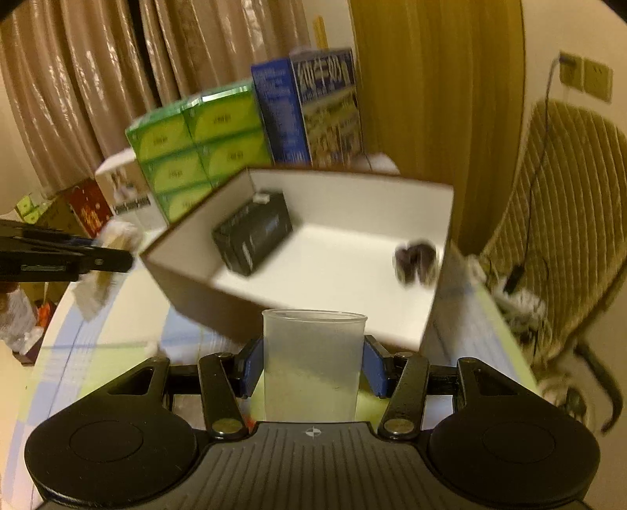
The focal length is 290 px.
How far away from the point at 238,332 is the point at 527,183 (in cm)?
78.8

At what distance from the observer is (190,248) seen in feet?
1.310

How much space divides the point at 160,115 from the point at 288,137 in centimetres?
24.9

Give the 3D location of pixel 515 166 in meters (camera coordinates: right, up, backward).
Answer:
(0.642, 0.333, -0.727)

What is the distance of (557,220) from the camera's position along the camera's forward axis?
52.7 centimetres

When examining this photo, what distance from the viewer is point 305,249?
458 millimetres

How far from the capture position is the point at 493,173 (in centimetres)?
74.2

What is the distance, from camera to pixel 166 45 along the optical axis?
94.5cm

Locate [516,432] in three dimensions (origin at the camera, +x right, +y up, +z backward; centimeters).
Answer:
(4.5, -3.6, -4.6)

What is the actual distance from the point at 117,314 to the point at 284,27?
1.395m

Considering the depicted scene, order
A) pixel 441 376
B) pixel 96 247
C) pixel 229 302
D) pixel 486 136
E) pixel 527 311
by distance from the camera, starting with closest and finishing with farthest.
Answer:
pixel 441 376 < pixel 96 247 < pixel 229 302 < pixel 527 311 < pixel 486 136

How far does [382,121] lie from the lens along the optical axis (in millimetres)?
621

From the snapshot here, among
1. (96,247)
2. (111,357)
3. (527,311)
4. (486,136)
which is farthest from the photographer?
(486,136)

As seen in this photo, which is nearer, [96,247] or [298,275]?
[96,247]

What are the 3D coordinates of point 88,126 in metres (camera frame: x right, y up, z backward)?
(-1.222, 0.785, -1.098)

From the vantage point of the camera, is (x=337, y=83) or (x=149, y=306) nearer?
(x=149, y=306)

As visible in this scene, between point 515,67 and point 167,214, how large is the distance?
0.982 metres

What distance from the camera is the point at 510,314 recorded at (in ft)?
1.937

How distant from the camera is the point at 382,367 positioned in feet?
0.319

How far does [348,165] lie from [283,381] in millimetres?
596

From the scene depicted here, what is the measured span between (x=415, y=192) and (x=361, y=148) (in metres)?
0.356

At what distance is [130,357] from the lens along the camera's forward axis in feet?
1.172
